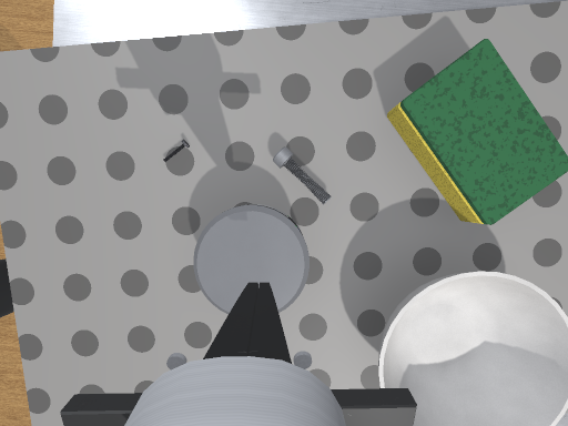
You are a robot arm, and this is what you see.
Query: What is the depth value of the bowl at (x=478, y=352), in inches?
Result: The depth is 8.1 in.
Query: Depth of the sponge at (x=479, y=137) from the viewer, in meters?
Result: Close to 0.169 m.
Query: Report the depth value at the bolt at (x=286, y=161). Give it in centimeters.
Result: Roughly 18.9 cm from the viewpoint.
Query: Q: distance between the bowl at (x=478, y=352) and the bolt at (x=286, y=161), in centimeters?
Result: Looks like 22.9 cm.
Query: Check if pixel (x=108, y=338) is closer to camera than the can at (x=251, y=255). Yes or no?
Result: No.
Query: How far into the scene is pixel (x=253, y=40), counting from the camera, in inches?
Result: About 7.7 in.
